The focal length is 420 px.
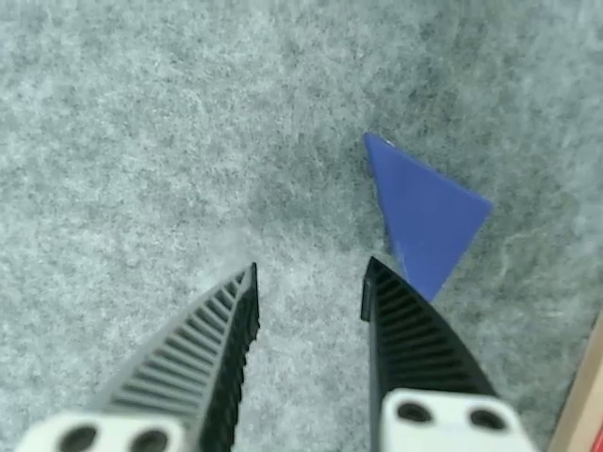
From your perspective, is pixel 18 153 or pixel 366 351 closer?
pixel 18 153

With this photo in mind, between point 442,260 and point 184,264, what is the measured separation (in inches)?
3.34

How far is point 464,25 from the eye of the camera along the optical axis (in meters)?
0.129

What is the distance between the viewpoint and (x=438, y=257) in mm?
137

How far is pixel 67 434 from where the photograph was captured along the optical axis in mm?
70

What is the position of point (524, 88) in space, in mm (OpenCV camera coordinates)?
(70, -44, 134)

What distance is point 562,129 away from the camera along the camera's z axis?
0.137 meters

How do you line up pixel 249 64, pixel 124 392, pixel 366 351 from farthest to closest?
pixel 366 351, pixel 249 64, pixel 124 392

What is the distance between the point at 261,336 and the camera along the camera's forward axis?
0.494 feet

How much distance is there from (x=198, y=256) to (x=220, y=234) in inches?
0.43

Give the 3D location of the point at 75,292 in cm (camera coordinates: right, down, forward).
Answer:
(-7.6, 2.1, 14.4)

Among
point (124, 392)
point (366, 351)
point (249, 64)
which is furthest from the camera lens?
point (366, 351)

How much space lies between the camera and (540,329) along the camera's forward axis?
15.3 cm

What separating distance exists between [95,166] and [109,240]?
2.4cm

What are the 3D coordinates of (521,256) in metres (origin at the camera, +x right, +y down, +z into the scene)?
(0.075, 0.009, 0.145)

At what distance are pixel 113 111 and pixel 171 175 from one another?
0.99 inches

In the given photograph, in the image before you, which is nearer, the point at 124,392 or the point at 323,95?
the point at 124,392

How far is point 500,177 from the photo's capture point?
14.0 cm

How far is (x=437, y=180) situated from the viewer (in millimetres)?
131

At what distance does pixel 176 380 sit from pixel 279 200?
2.70 inches

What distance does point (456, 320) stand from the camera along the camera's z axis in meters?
0.151

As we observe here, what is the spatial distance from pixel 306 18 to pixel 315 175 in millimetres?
47
